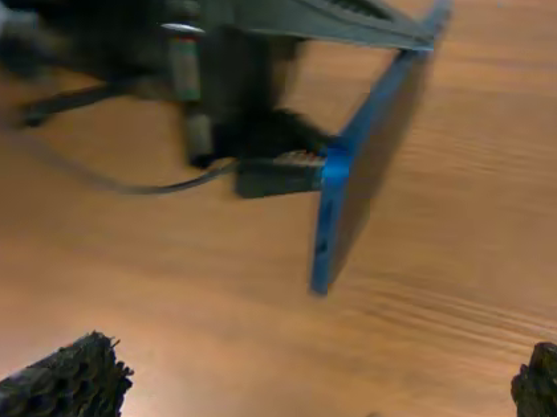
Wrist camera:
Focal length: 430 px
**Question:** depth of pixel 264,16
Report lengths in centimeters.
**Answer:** 16.4 centimeters.

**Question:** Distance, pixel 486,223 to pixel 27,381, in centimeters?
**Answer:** 42.9 centimeters.

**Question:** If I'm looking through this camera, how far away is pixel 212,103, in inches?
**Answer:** 7.7 inches.

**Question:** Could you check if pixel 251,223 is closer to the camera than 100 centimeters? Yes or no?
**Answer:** Yes.

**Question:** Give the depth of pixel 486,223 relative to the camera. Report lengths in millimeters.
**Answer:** 420 millimeters.

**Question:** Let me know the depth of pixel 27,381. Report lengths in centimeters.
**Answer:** 7.5 centimeters.

